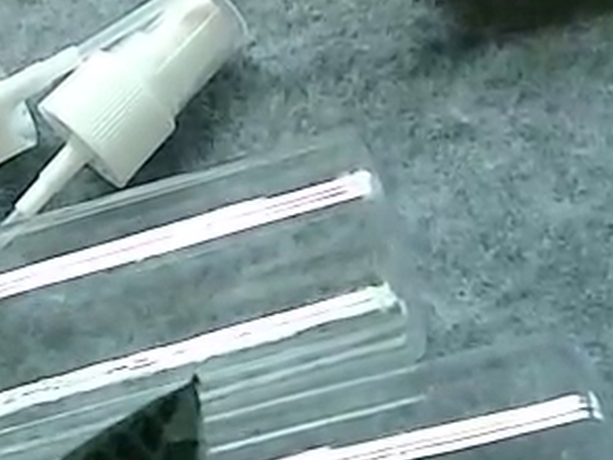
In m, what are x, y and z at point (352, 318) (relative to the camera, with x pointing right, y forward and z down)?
(0.009, 0.179, 0.017)

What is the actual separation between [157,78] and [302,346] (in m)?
0.057

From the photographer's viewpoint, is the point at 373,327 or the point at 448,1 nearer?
the point at 373,327

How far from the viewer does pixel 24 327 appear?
18.3 cm

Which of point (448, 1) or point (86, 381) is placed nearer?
point (86, 381)

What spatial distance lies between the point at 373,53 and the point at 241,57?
27mm

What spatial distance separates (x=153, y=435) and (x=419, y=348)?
0.235 ft

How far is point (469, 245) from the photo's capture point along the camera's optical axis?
18.3cm

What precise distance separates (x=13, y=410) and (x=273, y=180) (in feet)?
0.224

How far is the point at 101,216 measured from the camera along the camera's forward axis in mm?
189

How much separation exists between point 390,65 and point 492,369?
6.5 cm

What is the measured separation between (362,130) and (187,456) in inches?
3.65

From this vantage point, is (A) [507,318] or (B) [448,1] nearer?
(A) [507,318]

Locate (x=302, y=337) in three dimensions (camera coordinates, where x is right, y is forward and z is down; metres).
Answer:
(-0.001, 0.178, 0.020)

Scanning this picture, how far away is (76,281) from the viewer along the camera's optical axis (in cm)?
18.5

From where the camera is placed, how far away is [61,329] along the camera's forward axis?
18.2cm

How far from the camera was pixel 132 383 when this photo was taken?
17.8 cm

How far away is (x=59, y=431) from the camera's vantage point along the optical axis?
0.175m

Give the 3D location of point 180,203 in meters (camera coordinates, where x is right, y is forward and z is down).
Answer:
(-0.025, 0.189, -0.005)

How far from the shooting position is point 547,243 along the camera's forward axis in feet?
0.595

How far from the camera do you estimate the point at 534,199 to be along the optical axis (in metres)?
0.185
